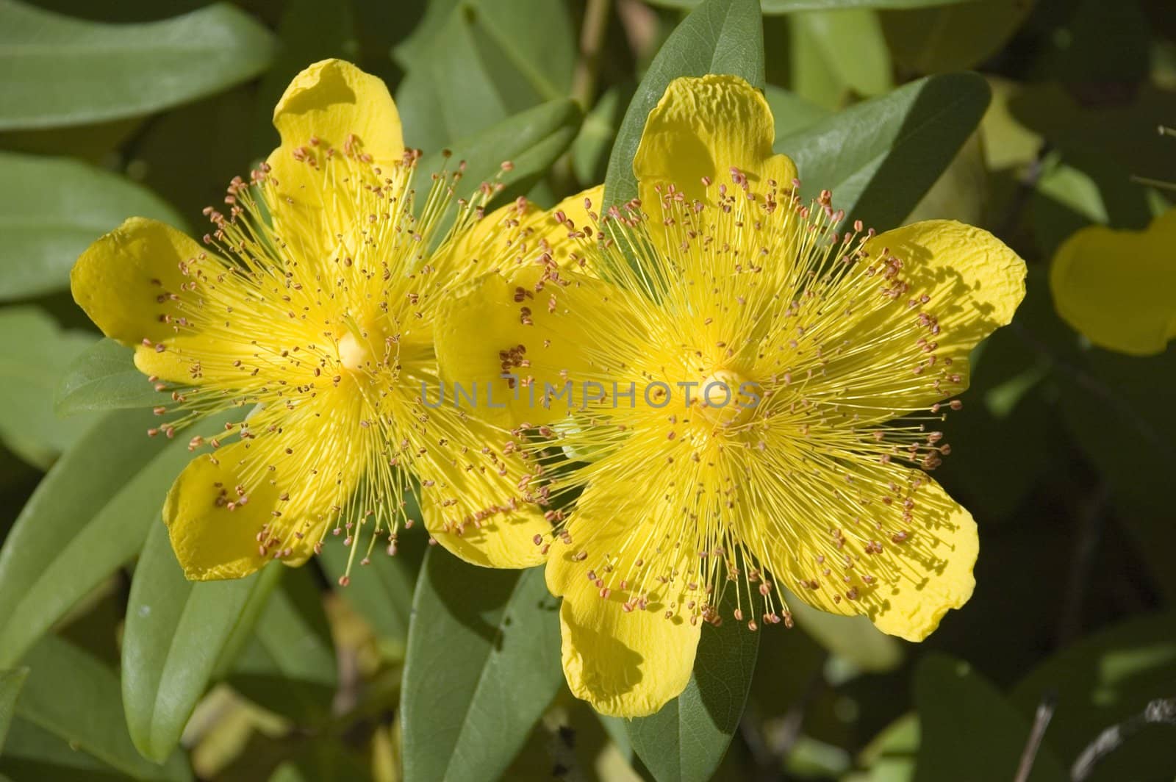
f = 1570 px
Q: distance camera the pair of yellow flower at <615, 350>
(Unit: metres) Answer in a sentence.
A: From the lens, the pair of yellow flower at <615, 350> is about 0.189 m away.
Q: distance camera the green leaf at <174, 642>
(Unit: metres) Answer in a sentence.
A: From the lens, the green leaf at <174, 642> is about 0.196 m away.
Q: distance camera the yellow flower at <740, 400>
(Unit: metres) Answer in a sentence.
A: From the lens, the yellow flower at <740, 400> is about 0.188 m away.
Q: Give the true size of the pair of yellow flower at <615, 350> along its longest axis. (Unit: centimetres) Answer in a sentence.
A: End to end, the pair of yellow flower at <615, 350> spans about 10.4 cm.
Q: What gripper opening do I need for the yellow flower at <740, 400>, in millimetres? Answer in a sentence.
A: The estimated width of the yellow flower at <740, 400> is 74 mm.
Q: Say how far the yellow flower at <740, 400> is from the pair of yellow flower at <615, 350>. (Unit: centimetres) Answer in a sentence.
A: The direct distance between the yellow flower at <740, 400> and the pair of yellow flower at <615, 350> works out to 1.6 cm.
